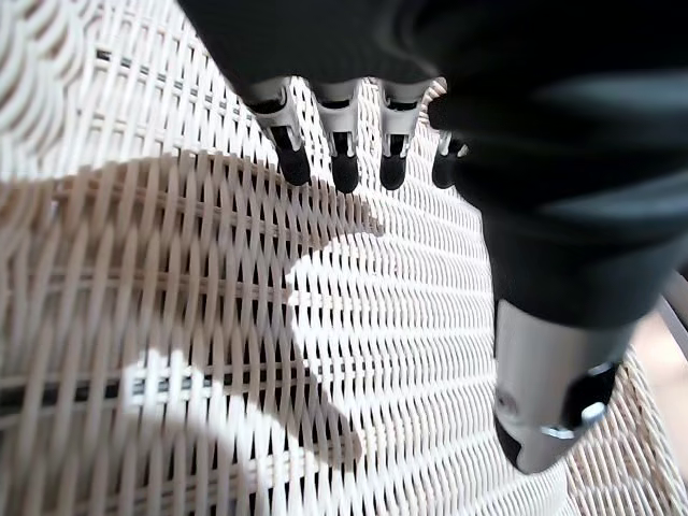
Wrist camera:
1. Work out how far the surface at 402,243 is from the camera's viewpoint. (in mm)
204
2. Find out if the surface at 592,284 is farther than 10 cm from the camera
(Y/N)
N
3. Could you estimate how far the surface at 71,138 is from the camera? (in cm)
10
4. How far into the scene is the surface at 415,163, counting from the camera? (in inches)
10
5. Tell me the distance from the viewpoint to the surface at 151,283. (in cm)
10
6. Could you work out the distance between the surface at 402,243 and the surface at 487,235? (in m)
0.14
